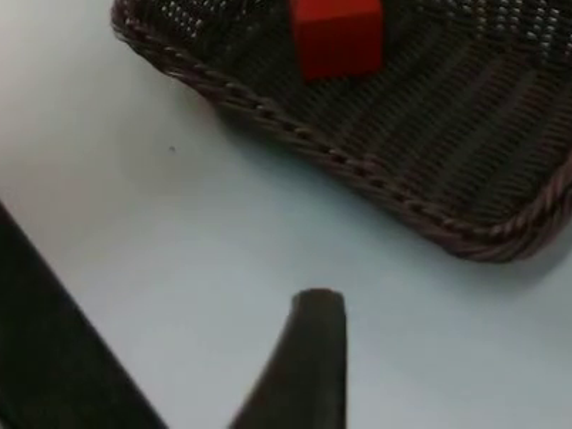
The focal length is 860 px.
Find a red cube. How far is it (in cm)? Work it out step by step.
Pixel: (335, 3)
Edges: (292, 24), (381, 13)
Size in the image = sqrt((381 - 292)^2 + (24 - 13)^2) = 90 px
True size: about 5.1 cm
Distance = focal length * true size / size in the image = 860 * 5.1 / 90 = 48.7 cm
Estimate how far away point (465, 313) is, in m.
0.427
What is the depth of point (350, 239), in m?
0.461
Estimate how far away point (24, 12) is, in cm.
60.9
